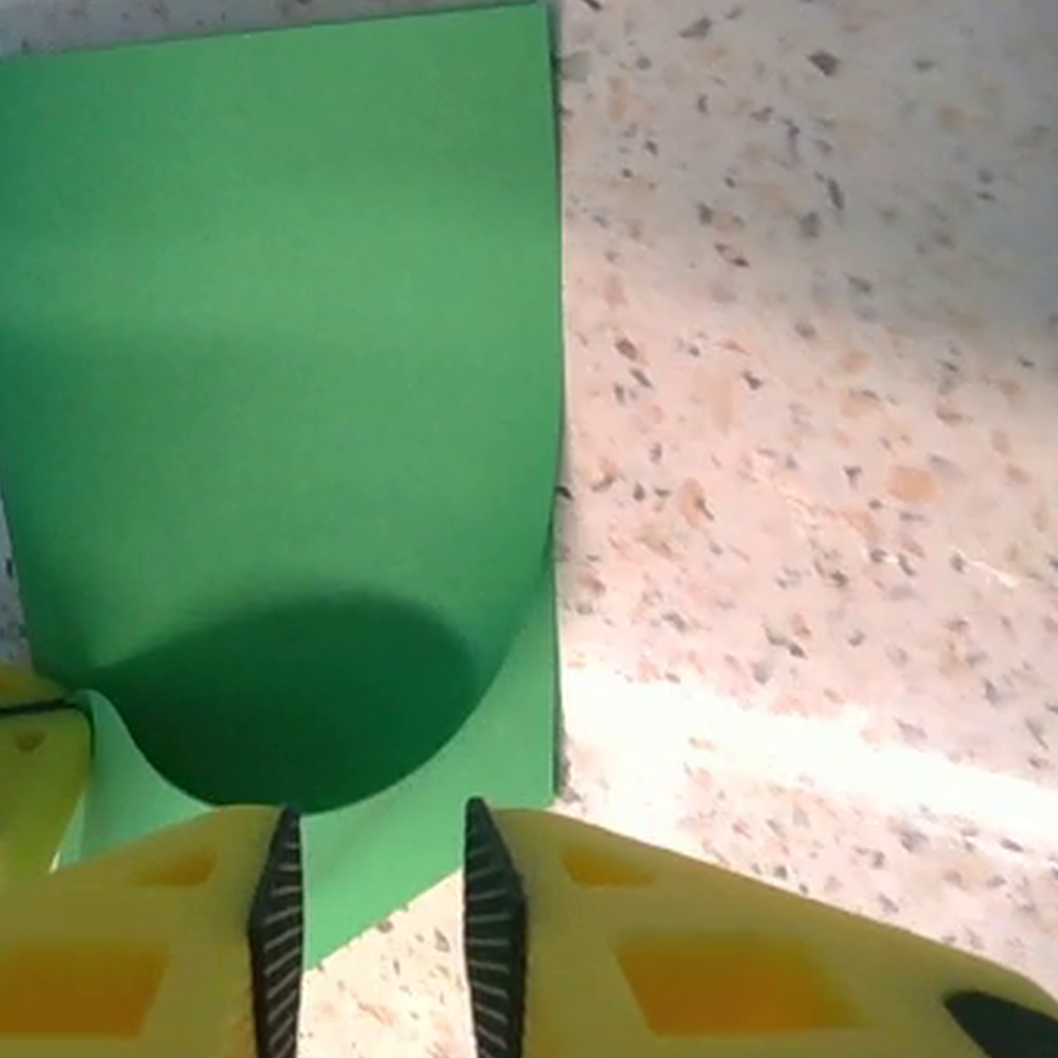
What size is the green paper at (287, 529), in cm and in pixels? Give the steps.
Physical span ≈ 12.8 cm
Opposite edges: (234, 34), (333, 947)
Apparent span = √((333 − 234)² + (947 − 34)²) = 918 px
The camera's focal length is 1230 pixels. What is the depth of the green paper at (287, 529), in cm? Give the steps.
Distance from the camera = focal length × physical span ÷ apparent span = 1230 × 12.8 ÷ 918 = 17.2 cm
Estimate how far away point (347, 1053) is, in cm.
19.7
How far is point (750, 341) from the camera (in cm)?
13.6
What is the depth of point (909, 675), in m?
0.135
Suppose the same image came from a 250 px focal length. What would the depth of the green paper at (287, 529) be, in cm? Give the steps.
Distance from the camera = focal length × physical span ÷ apparent span = 250 × 12.8 ÷ 918 = 3.5 cm
